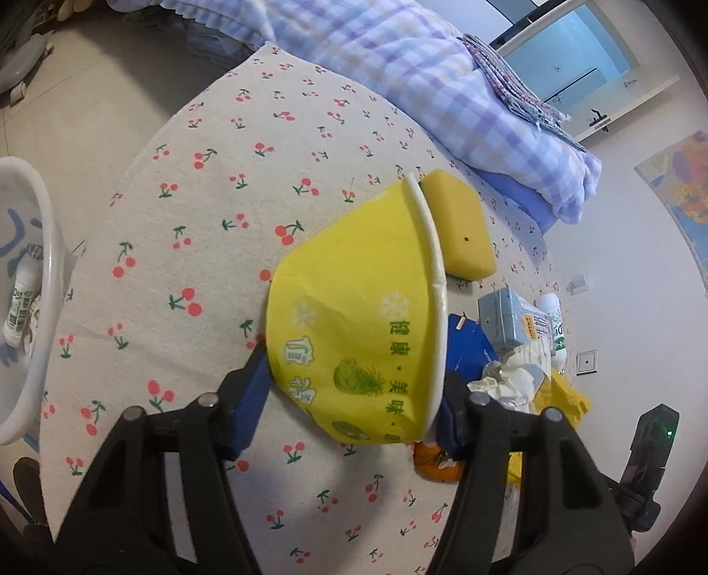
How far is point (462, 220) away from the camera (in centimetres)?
19.1

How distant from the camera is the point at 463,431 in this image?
2.62 inches

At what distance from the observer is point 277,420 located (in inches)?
4.35

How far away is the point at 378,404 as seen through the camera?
0.087 m

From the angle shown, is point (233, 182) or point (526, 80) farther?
point (526, 80)

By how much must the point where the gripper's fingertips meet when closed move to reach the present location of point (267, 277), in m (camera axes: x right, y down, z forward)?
(-0.038, -0.036, 0.002)

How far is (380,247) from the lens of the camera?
0.097 metres

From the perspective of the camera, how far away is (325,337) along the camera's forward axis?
96 millimetres

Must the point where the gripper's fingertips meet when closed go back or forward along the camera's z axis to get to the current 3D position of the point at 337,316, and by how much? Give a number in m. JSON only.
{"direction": "back", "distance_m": 0.037}

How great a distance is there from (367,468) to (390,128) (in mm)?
284

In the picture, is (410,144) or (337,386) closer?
(337,386)

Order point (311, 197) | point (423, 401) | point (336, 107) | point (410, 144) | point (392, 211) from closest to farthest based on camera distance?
point (423, 401) → point (392, 211) → point (311, 197) → point (336, 107) → point (410, 144)

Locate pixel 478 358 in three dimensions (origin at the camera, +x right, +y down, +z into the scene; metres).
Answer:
(0.096, 0.056, 0.171)

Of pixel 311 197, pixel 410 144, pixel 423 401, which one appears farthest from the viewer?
pixel 410 144

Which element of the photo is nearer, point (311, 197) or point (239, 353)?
point (239, 353)

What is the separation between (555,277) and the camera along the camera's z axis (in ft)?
1.264

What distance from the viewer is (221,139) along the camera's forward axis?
0.149 meters

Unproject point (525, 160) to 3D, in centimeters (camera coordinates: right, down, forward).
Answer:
(21.5, -14.1, 24.8)

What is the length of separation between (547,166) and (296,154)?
11.55 inches

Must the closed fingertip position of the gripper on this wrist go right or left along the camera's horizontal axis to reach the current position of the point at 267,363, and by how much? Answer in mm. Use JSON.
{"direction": "left", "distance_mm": 31}

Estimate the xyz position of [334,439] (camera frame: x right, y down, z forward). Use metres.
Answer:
(-0.005, 0.081, 0.120)

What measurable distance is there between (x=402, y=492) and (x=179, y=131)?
0.271m

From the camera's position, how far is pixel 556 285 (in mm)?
386

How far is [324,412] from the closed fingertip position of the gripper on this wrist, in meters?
0.038

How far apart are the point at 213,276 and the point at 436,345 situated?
4.01 inches

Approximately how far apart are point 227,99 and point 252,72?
55 mm

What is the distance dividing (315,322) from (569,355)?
55.8 centimetres
